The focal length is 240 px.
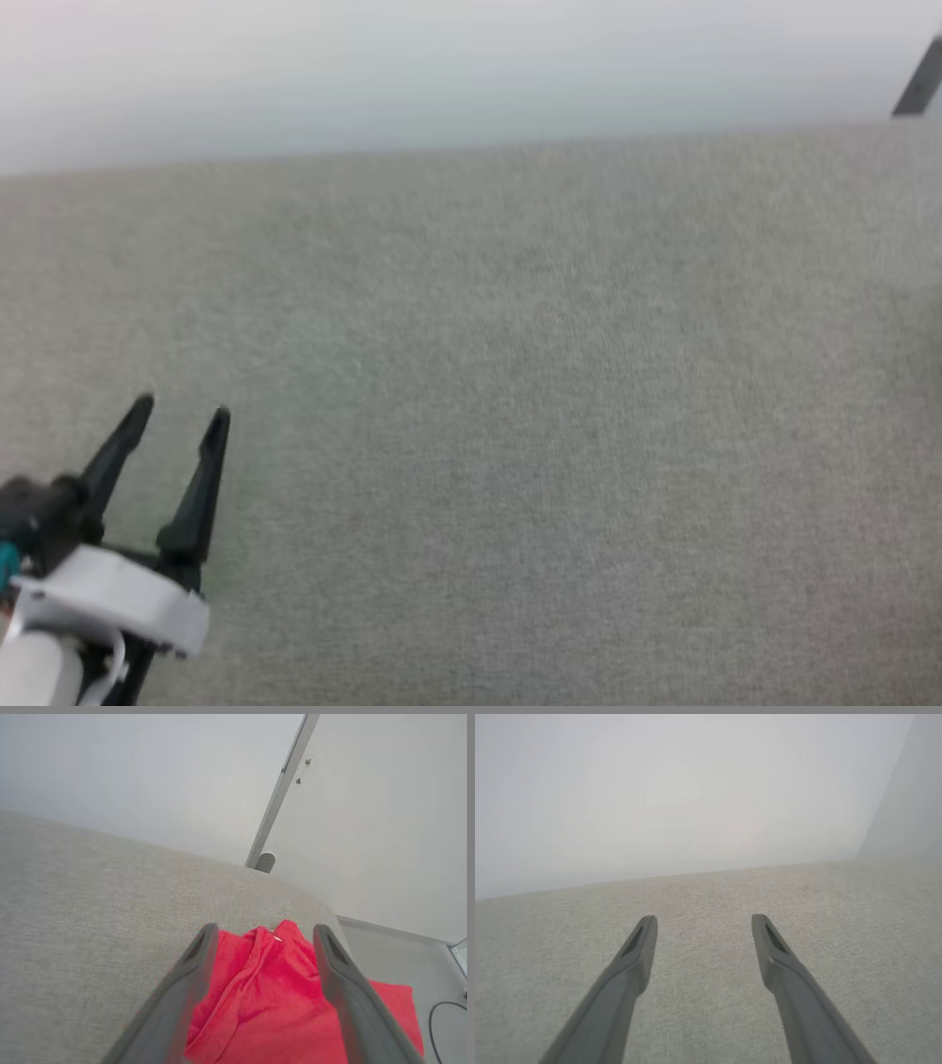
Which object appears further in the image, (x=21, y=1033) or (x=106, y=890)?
(x=106, y=890)

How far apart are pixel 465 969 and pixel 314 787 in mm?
853

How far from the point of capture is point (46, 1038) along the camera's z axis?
0.554 ft

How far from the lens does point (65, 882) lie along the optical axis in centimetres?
25.9

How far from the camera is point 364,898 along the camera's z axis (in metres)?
0.756

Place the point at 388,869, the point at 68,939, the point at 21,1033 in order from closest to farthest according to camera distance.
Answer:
the point at 21,1033 → the point at 68,939 → the point at 388,869

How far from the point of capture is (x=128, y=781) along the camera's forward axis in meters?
0.442

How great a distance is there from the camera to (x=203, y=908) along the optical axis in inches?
11.47

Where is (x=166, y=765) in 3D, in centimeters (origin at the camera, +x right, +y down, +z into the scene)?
(-11.5, -21.2, 42.5)

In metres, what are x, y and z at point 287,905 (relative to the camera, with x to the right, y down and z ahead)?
(0.081, 0.026, 0.350)

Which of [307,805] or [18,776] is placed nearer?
[18,776]

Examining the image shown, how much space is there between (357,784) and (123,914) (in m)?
0.533

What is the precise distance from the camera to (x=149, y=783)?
1.460 ft

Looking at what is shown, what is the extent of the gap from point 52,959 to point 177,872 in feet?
0.527

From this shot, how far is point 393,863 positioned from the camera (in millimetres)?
655

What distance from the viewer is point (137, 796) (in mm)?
462

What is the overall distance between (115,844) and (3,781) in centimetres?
28.4

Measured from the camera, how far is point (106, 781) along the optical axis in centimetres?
43.9

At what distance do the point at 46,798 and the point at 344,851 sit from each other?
2.183ft

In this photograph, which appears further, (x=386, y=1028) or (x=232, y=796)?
(x=232, y=796)

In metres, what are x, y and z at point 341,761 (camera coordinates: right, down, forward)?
(0.227, -0.270, 0.478)

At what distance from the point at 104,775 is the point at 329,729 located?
0.415m

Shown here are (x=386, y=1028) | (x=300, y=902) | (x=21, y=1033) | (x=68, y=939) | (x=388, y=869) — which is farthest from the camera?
(x=388, y=869)
